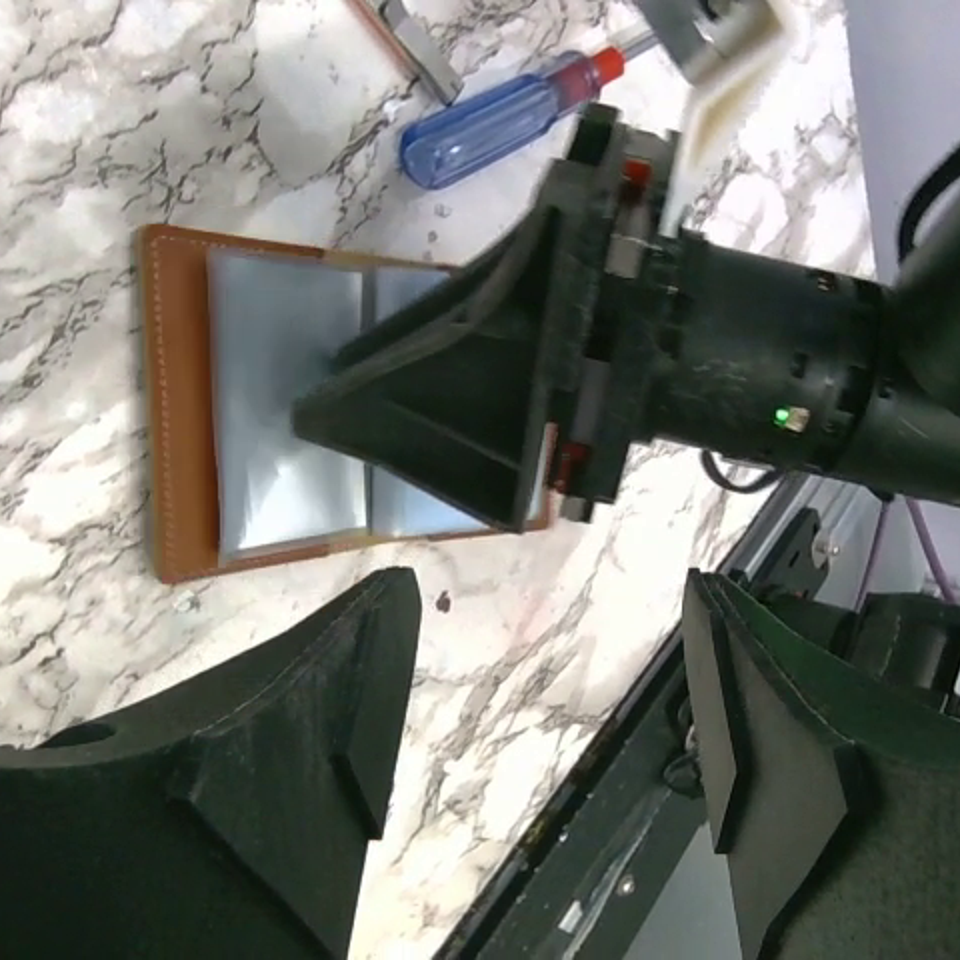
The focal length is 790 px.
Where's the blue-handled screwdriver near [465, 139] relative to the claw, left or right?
left
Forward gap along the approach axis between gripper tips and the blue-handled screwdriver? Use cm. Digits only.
19.1
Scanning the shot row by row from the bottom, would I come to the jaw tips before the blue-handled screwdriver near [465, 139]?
yes
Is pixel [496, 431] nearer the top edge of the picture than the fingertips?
yes
